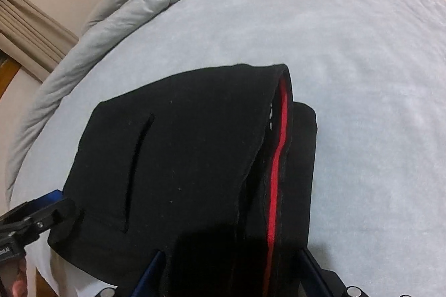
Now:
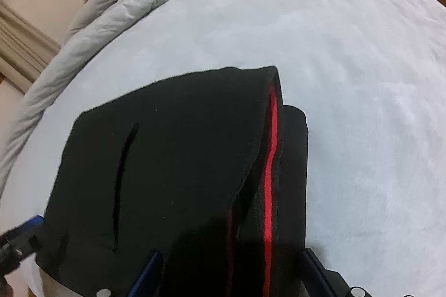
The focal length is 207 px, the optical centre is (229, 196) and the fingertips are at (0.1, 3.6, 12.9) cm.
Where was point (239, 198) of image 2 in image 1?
[245, 186]
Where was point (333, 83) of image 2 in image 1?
[344, 82]
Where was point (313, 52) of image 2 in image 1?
[326, 51]
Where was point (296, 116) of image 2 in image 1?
[305, 113]
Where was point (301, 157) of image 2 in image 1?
[309, 152]
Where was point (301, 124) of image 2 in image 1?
[310, 121]
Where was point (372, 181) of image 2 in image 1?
[377, 179]
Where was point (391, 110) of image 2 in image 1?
[401, 111]
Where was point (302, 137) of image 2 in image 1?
[310, 133]
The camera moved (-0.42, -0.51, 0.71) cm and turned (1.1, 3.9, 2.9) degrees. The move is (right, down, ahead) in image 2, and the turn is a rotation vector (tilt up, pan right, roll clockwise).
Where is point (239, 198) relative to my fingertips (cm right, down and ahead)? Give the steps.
In image 1: (245, 186)
Lens distortion: small
Without the rotation = (245, 186) rotated by (-1.1, -3.9, -2.9) degrees = (230, 190)
Disparity in x = 230 - 239 = -9 px, too small to triangulate
Depth by eye: about 11.8 cm
Right of the camera = (x - centre x) * depth / focal length = (239 - 229) * 11.8 / 207 = 0.6 cm
Down from the camera = (y - centre y) * depth / focal length = (198 - 196) * 11.8 / 207 = 0.1 cm
Offset = (right, down, depth) - fingertips = (0.6, 0.1, 11.8) - (0.1, 3.6, 12.9) = (0.5, -3.5, -1.1) cm
Would the fingertips close on that exact spot? no
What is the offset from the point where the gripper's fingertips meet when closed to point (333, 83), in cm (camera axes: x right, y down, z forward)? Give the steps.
In image 1: (344, 82)
Lens distortion: too large to triangulate
Depth by eye: about 16.5 cm
Right of the camera: about 10.3 cm
Down from the camera: about -11.3 cm
Offset = (right, down, depth) - fingertips = (10.3, -11.3, 16.5) - (0.1, 3.6, 12.9) = (10.2, -14.9, 3.6) cm
Would the fingertips close on that exact spot? no
